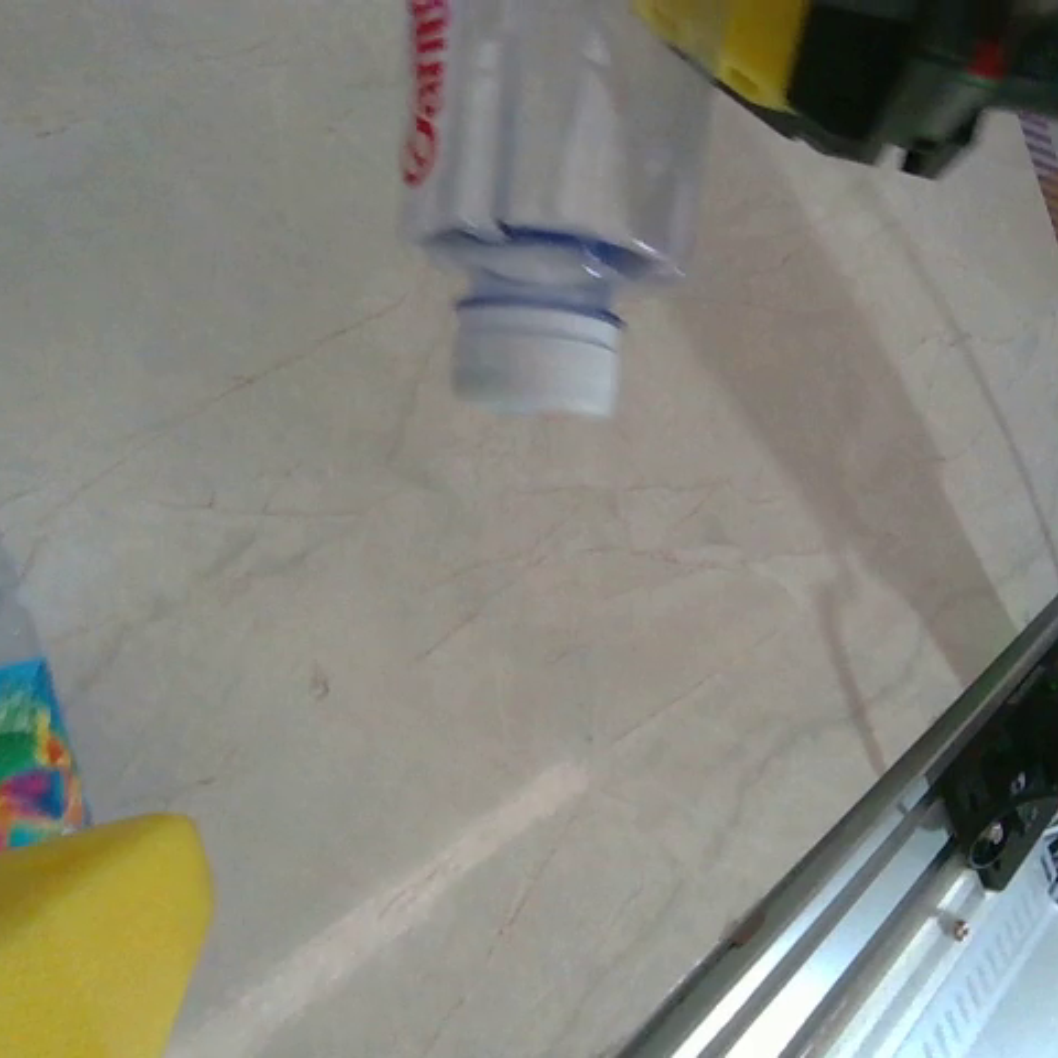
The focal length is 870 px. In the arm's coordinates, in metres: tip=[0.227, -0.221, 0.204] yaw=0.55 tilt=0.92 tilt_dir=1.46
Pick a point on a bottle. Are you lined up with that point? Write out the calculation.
Bottle: pixel (560, 122)
Where the gripper would land if it went straight down: (210, 782)
Offset right in the picture ≈ 0.010 m
Offset up in the picture ≈ 0.116 m
Picture right, in the arm's axes = (cos(yaw), sin(yaw)) = (cos(0.55), sin(0.55)) = (0.853, 0.523)
Picture up, in the arm's axes = (-sin(yaw), cos(yaw)) = (-0.523, 0.853)
Move = offset right * picture right + offset up * picture up = 0.010 * (0.853, 0.523) + 0.116 * (-0.523, 0.853) = (-0.052, 0.104) m
New position = tip + move = (0.227, -0.221) + (-0.052, 0.104) = (0.175, -0.117) m
Length of the move = sqrt((-0.052)^2 + 0.104^2) = 0.116 m
Lined up (within 0.02 m)? 0.116 >= 0.02, so no
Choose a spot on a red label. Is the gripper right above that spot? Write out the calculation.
Red label: pixel (428, 153)
Where the gripper would land if it went straight down: (210, 782)
Offset right in the picture ≈ -0.006 m, after correcting for the viewing angle (in raw pixels, the point is right of the landing spot)
Offset up in the picture ≈ 0.112 m
Picture right, in the arm's axes = (cos(yaw), sin(yaw)) = (cos(0.55), sin(0.55)) = (0.853, 0.523)
Picture up, in the arm's axes = (-sin(yaw), cos(yaw)) = (-0.523, 0.853)
Move = offset right * picture right + offset up * picture up = -0.006 * (0.853, 0.523) + 0.112 * (-0.523, 0.853) = (-0.064, 0.092) m
New position = tip + move = (0.227, -0.221) + (-0.064, 0.092) = (0.163, -0.129) m
Length of the move = sqrt((-0.064)^2 + 0.092^2) = 0.112 m
Lined up (within 0.02 m)? 0.112 >= 0.02, so no
